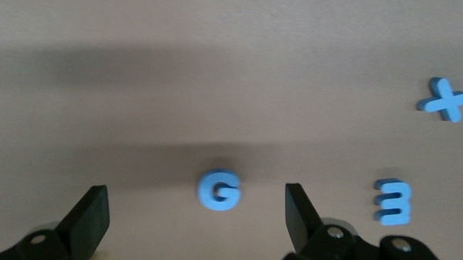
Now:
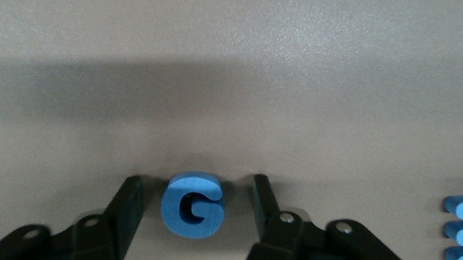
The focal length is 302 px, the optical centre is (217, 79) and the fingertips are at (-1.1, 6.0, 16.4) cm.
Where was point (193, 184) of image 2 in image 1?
[219, 176]
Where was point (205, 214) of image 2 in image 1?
[227, 195]
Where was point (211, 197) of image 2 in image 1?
[231, 184]
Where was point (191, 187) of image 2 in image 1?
[217, 178]
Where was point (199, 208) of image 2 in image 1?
[223, 191]
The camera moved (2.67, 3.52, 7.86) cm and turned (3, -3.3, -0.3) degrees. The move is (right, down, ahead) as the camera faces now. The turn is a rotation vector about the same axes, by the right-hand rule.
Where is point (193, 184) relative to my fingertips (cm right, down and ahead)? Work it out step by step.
Same point in image 1: (219, 176)
Lens distortion: small
With the camera's turn undone = (219, 176) rotated by (-3, 3.3, 0.3) degrees = (236, 194)
Parallax in x = 236 - 193 = 43 px
Pixels from centre = 236 - 217 = 19 px
Depth = (focal length * move right - pixels from centre * move ahead) / parallax = (302 * 2.67 - 19 * 7.86) / 43 = (806.34 - 149.34) / 43 = 657 / 43 = 15.3 cm
Right of the camera = (x - centre x) * depth / focal length = (193 - 217) * 15.3 / 302 = -1.2 cm
Down from the camera = (y - centre y) * depth / focal length = (184 - 79) * 15.3 / 302 = 5.3 cm
From the fingertips = (right, down, depth) - fingertips = (-1.2, 5.3, 15.3) - (-1.1, 6.0, 16.4) = (-0.1, -0.7, -1.1) cm
Between the fingers? yes
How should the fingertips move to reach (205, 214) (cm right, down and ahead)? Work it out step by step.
Same point in image 1: (227, 195)
Lens distortion: small
With the camera's turn undone = (227, 195) rotated by (-3, 3.3, 0.3) degrees = (244, 214)
Parallax in x = 244 - 205 = 39 px
Pixels from centre = 244 - 217 = 27 px
Depth = (focal length * move right - pixels from centre * move ahead) / parallax = (302 * 2.67 - 27 * 7.86) / 39 = (806.34 - 212.22) / 39 = 594.12 / 39 = 15.2 cm
Right of the camera = (x - centre x) * depth / focal length = (205 - 217) * 15.2 / 302 = -0.6 cm
Down from the camera = (y - centre y) * depth / focal length = (214 - 79) * 15.2 / 302 = 6.8 cm
From the fingertips = (right, down, depth) - fingertips = (-0.6, 6.8, 15.2) - (-1.1, 6.0, 16.4) = (0.5, 0.8, -1.2) cm
Between the fingers? yes
